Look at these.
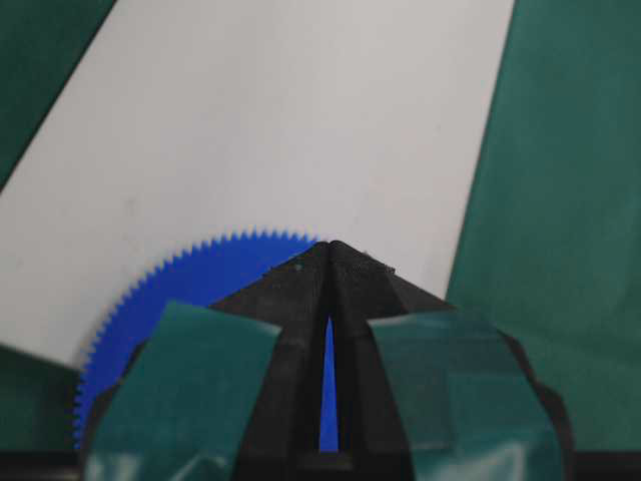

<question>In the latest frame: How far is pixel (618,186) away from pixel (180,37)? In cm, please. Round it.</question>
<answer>24 cm</answer>
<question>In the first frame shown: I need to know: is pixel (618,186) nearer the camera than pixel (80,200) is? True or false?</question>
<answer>False</answer>
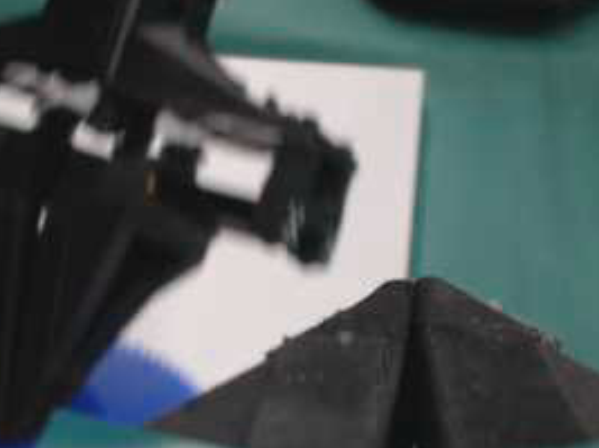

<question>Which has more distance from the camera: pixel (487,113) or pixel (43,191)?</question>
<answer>Pixel (487,113)</answer>
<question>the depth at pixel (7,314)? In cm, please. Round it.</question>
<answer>38 cm</answer>
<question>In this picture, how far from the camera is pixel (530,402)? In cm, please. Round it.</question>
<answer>10 cm</answer>
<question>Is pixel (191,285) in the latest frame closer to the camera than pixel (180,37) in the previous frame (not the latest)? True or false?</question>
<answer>False</answer>
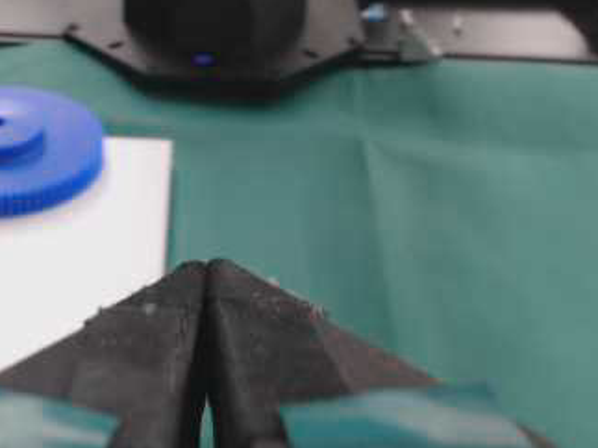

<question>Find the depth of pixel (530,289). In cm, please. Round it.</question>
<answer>55 cm</answer>
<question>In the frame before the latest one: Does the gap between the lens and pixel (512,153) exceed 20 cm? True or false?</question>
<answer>True</answer>
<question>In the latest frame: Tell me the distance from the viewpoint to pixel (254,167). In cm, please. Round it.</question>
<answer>62 cm</answer>
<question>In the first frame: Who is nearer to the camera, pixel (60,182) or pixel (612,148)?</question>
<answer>Pixel (60,182)</answer>
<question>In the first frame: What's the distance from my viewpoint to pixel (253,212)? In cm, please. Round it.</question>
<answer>28 cm</answer>
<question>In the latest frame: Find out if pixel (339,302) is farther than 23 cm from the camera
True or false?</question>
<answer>True</answer>
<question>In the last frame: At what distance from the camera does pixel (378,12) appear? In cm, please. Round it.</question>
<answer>77 cm</answer>
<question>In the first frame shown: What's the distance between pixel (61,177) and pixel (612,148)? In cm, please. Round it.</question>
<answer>28 cm</answer>
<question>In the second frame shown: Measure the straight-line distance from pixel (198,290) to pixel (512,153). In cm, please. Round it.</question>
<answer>16 cm</answer>
